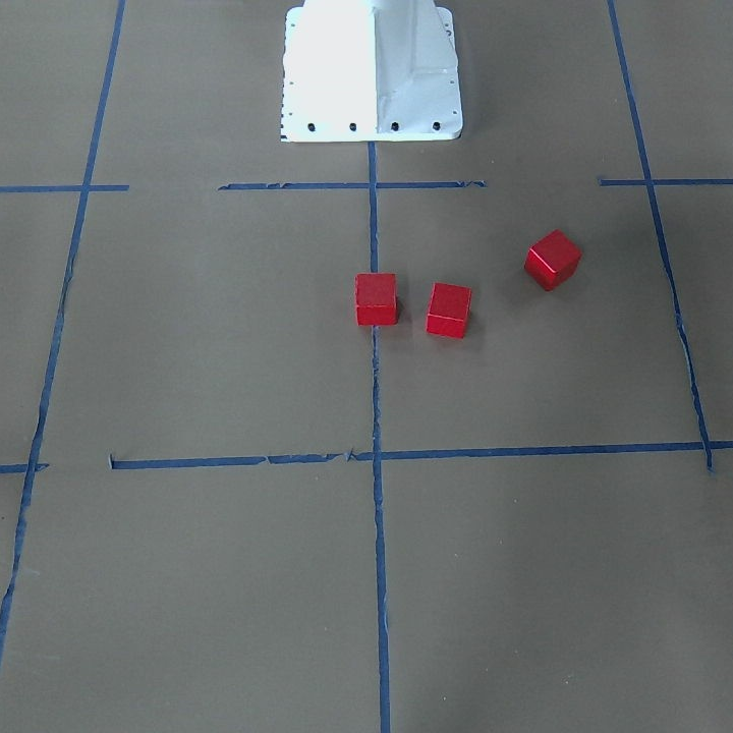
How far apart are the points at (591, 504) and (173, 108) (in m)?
0.81
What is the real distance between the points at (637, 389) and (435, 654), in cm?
40.3
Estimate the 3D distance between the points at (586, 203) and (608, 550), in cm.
48.8
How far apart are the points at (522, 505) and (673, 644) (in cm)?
21.7
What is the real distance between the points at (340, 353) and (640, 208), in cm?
48.2
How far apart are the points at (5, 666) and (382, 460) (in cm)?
44.4
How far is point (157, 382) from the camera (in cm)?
85.7
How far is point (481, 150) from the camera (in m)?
1.03
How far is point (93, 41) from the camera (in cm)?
107.7
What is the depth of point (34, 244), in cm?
93.0
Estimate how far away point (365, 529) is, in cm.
79.9
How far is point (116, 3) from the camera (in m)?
1.12
